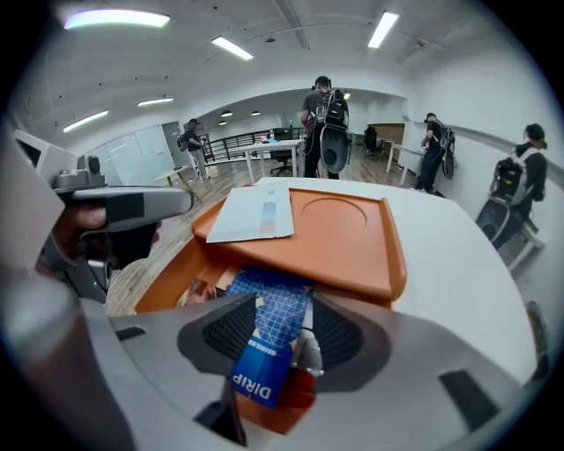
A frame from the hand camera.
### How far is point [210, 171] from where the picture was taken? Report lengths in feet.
Approx. 11.2 feet

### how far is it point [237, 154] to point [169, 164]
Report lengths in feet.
Approx. 8.8 feet

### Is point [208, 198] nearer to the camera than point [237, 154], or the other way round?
Point [208, 198]

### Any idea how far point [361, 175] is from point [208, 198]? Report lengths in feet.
Approx. 10.4 feet

